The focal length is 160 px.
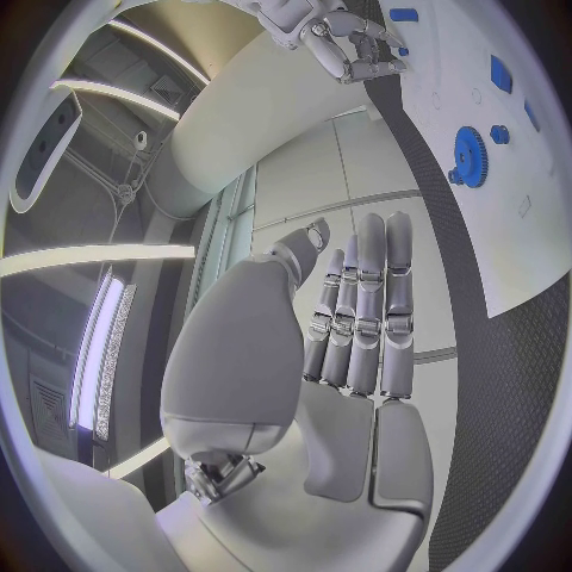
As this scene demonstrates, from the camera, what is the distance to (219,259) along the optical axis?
2.026 m

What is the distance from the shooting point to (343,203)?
1139mm

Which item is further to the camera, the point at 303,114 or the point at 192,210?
the point at 192,210

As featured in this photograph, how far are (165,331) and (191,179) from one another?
1336 millimetres

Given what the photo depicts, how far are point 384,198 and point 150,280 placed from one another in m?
2.264

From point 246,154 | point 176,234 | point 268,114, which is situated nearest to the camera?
point 268,114

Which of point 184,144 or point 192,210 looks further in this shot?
point 192,210

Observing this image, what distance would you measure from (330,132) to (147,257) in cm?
195.0

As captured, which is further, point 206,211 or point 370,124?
point 206,211

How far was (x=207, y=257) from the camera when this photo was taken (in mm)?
1862

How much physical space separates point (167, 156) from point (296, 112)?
4.396 ft

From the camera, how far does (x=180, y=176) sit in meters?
1.375

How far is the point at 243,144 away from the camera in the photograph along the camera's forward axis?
124.9 cm

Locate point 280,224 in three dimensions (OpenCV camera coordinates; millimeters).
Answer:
(-67, -440, 1349)

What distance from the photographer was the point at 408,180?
3.105ft

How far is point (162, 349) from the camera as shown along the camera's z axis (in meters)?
1.296

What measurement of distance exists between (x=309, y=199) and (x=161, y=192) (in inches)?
66.24

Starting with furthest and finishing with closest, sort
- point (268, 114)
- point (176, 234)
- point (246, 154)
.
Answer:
point (176, 234), point (246, 154), point (268, 114)

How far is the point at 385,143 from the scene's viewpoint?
3.522 feet

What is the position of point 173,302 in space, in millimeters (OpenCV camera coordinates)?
(-1261, 118, 1517)

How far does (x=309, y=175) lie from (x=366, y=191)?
535 millimetres

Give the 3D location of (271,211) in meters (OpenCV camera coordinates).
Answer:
(-0.161, -0.573, 1.437)

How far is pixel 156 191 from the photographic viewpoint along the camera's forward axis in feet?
4.585
